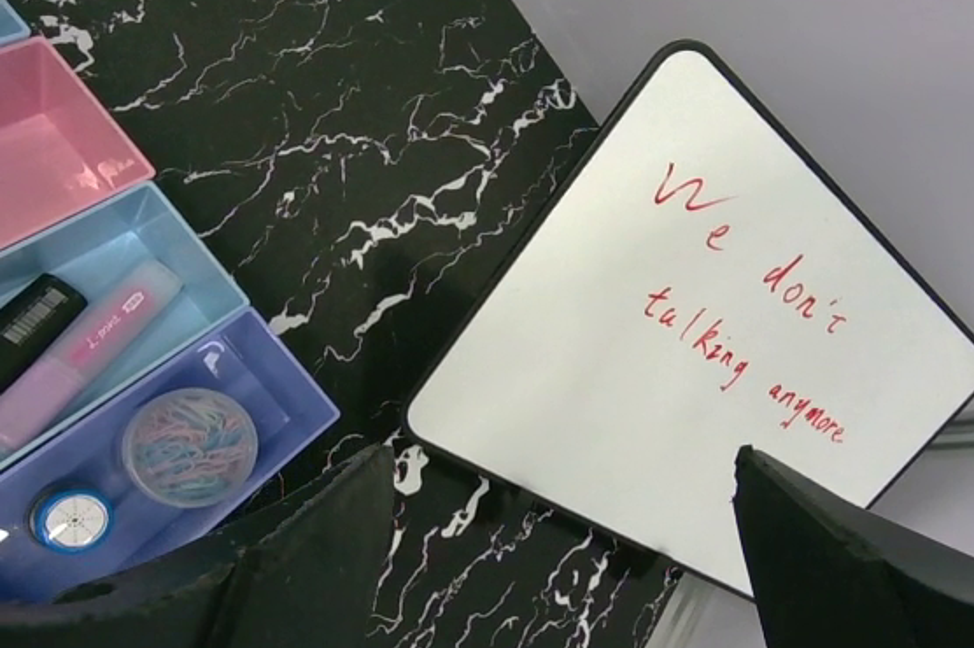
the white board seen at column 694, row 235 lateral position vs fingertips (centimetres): right: 8
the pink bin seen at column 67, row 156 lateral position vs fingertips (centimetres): left: 27
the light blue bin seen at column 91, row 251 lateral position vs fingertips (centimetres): left: 25
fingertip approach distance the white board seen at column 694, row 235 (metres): 0.27
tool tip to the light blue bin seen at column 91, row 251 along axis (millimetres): 205
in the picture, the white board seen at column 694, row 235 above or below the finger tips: above
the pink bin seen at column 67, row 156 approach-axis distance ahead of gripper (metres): 0.25
